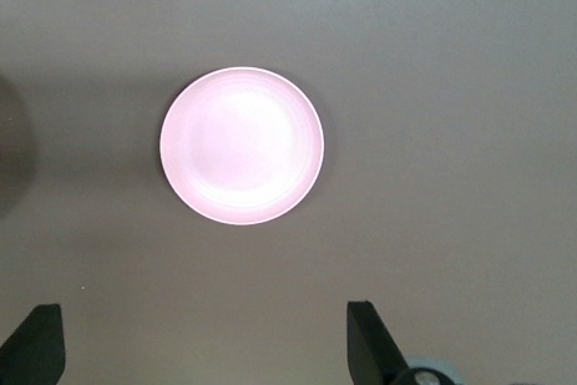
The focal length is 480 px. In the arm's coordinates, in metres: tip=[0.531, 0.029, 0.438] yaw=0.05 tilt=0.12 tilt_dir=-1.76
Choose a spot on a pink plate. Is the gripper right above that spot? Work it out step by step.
Pink plate: at (241, 140)
Spot straight below the gripper: (234, 105)
Gap right in the image ≈ 0.007 m
Gap up in the image ≈ -0.043 m
Image right, in the arm's axes = (cos(yaw), sin(yaw)) = (cos(0.05), sin(0.05)) = (0.999, 0.050)
Image up, in the arm's axes = (-sin(yaw), cos(yaw)) = (-0.050, 0.999)
Move = gap right · image right + gap up · image up = 0.007 · (0.999, 0.050) + (-0.043) · (-0.050, 0.999) = (0.009, -0.043) m
Goal = tip + move = (0.531, 0.029) + (0.009, -0.043) = (0.540, -0.014) m
Distance to move = √(0.009² + (-0.043)²) = 0.044 m
Lined up (within 0.02 m)? 0.044 ≥ 0.02, so no
